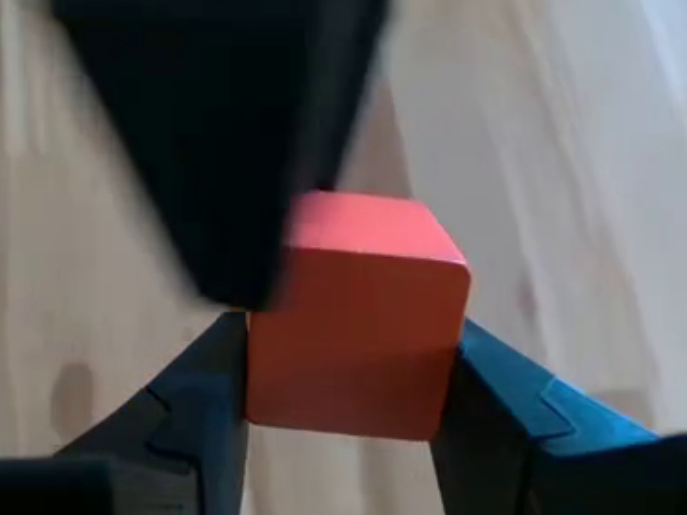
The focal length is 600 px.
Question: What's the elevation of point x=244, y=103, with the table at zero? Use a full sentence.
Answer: Relative to the table, the height of point x=244, y=103 is 20.0 centimeters.

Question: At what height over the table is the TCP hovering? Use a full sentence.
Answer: To bring its tips level with the table, the hand must descend 14.2 centimeters.

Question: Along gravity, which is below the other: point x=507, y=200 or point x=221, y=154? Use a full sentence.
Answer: Of point x=507, y=200 and point x=221, y=154, point x=507, y=200 is lower.

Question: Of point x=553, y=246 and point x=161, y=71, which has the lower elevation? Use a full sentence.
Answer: Of point x=553, y=246 and point x=161, y=71, point x=553, y=246 is lower.

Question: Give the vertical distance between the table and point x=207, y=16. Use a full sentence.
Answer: Relative to the table, the height of point x=207, y=16 is 20.6 centimeters.

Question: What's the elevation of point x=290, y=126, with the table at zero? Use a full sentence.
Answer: Relative to the table, the height of point x=290, y=126 is 19.9 centimeters.

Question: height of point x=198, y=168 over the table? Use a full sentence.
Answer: Point x=198, y=168 is 19.3 centimeters above the table.

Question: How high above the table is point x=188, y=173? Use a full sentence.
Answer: Relative to the table, the height of point x=188, y=173 is 19.3 centimeters.

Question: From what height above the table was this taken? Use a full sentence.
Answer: The lens's height over the table is 25.2 centimeters.

